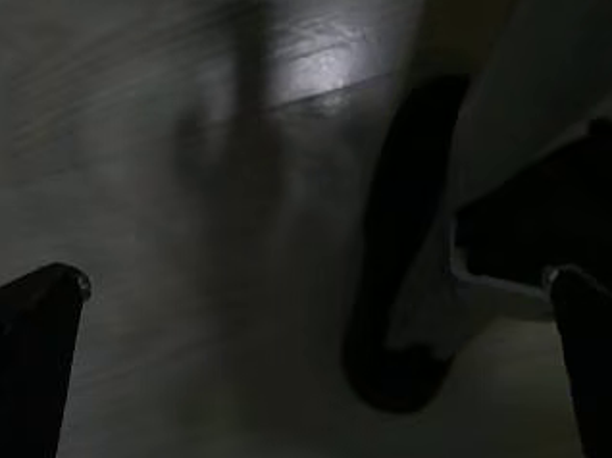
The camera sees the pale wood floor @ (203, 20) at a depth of 51.7 cm.
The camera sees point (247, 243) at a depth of 54.7 cm.
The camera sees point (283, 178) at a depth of 54.2 cm.
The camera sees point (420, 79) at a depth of 53.8 cm.
